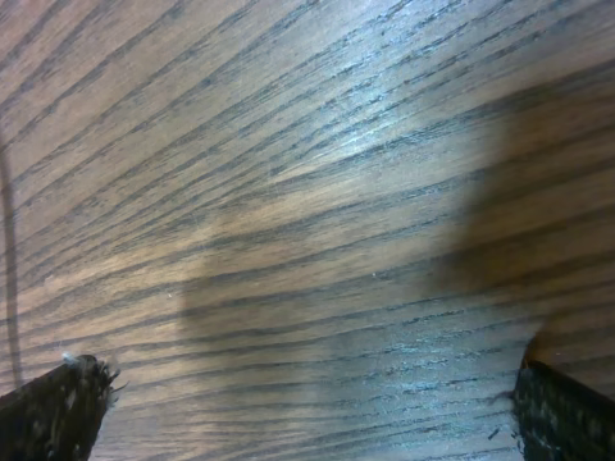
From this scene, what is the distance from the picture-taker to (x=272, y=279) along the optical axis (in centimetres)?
11.1

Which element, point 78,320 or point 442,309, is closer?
point 442,309

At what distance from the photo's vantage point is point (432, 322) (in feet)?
0.324

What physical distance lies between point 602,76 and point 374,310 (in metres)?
0.067

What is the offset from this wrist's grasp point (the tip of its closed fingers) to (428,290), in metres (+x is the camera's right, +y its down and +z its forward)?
(0.026, -0.020, 0.002)

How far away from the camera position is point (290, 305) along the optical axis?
11.1cm

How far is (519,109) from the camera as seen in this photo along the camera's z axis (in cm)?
7.9

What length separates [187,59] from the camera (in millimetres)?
100

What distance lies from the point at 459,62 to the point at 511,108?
0.045 ft

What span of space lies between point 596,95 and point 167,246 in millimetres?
108

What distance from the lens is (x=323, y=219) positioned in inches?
3.95

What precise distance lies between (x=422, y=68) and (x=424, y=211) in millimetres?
30

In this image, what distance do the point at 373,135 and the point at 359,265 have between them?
0.031 meters

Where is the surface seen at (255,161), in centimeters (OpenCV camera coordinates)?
(-1.3, -1.7, 10.2)

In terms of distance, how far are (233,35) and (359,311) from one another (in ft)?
0.237

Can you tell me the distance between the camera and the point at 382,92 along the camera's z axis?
0.286 ft

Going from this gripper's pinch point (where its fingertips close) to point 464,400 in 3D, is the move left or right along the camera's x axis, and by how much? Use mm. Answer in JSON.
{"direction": "right", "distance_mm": 37}

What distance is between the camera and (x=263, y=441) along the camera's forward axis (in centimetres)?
13.0

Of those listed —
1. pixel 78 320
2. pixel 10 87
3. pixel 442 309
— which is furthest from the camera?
pixel 78 320

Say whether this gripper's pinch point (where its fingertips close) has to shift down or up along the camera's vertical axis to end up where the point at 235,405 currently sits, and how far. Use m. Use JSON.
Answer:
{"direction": "down", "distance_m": 0.020}

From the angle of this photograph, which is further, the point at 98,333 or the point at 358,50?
the point at 98,333

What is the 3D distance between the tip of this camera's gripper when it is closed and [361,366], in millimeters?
19

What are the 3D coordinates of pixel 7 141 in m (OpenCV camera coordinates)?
(-0.092, -0.027, 0.128)

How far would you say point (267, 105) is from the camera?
0.318 feet

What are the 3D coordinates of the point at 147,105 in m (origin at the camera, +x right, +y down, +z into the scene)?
(-0.041, -0.032, 0.108)

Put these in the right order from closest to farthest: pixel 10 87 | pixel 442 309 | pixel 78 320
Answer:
pixel 442 309, pixel 10 87, pixel 78 320

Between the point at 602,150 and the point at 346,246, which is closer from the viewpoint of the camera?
the point at 602,150
